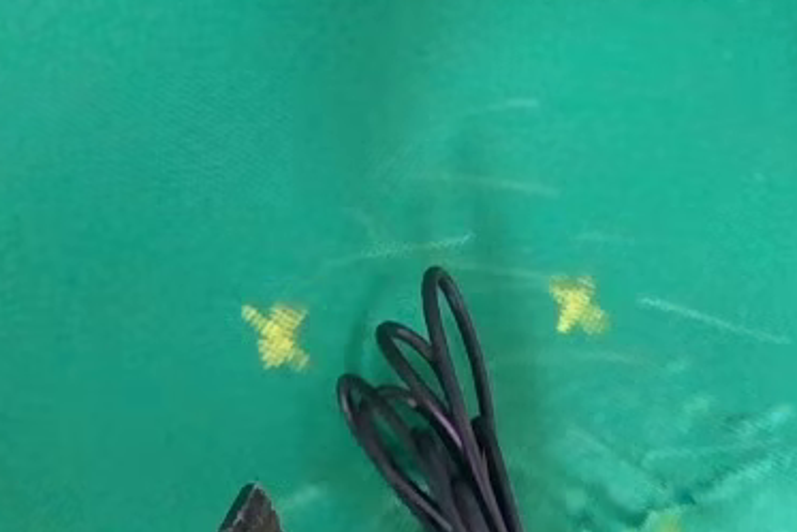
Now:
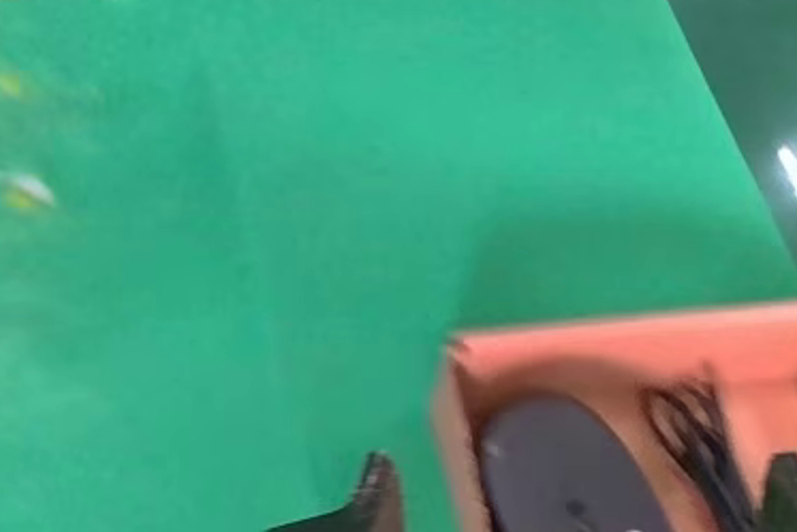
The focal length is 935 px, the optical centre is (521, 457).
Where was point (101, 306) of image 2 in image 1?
out of view
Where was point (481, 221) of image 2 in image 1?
out of view
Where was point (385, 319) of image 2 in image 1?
out of view
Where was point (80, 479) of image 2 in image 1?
out of view
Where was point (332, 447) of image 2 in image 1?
out of view
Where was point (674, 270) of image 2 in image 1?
out of view
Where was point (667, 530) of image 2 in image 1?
out of view
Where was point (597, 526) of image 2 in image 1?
out of view
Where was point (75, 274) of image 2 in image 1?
out of view
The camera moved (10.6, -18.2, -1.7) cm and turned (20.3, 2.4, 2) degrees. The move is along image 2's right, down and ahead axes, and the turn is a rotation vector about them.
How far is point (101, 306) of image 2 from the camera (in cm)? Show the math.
Match in image 1: out of view, so can't triangulate
Estimated depth ~ 35.4 cm
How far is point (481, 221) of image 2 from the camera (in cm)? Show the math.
Match in image 1: out of view, so can't triangulate
Estimated depth ~ 42.8 cm
